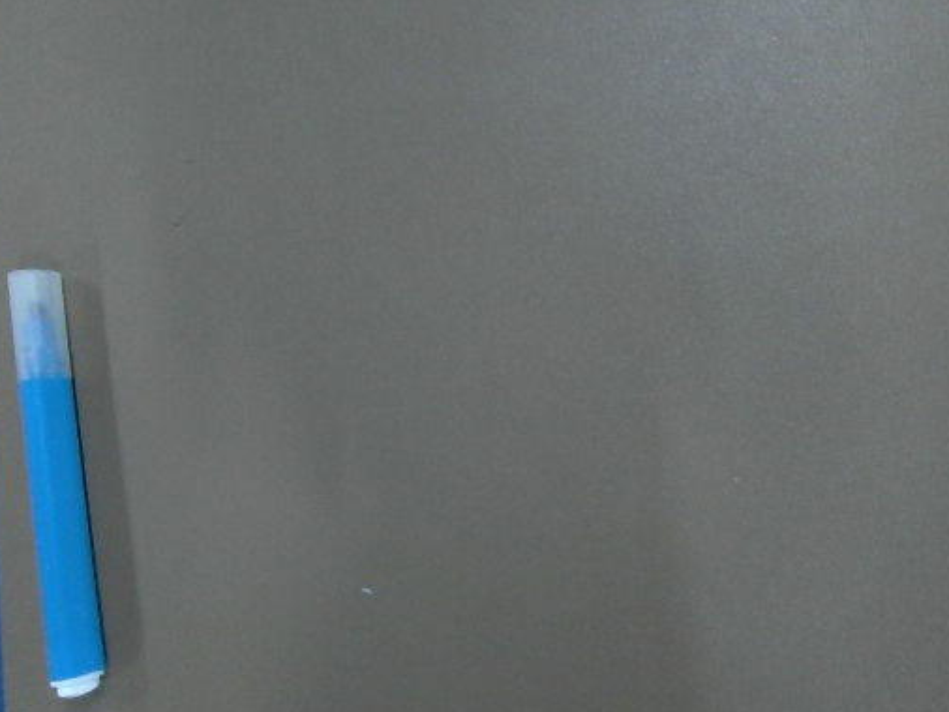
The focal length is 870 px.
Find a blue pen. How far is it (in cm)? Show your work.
Pixel: (36, 289)
Endpoints: (31, 270), (80, 695)
Span in pixels = √((80 − 31)² + (695 − 270)²) = 428 px
True span ≈ 13.3 cm
Distance from the camera = focal length × true span / span in pixels = 870 × 13.3 / 428 = 27.0 cm
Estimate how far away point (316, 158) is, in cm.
27.9
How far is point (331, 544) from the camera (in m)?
0.267
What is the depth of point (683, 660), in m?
0.252
